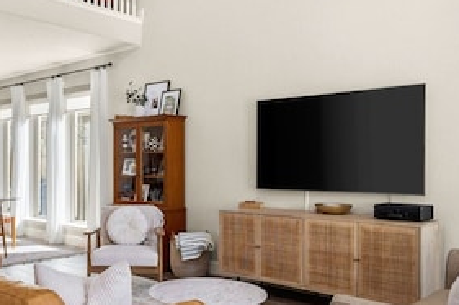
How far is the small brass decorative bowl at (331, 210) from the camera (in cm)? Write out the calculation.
Endpoints: (314, 209), (351, 209)
Physical span ≈ 30.4 cm
Span in pixels = 351 - 314 = 37 px
Focal length ≈ 510 px
Depth = focal length × physical span / span in pixels = 510 × 30.4 / 37 = 419.0 cm
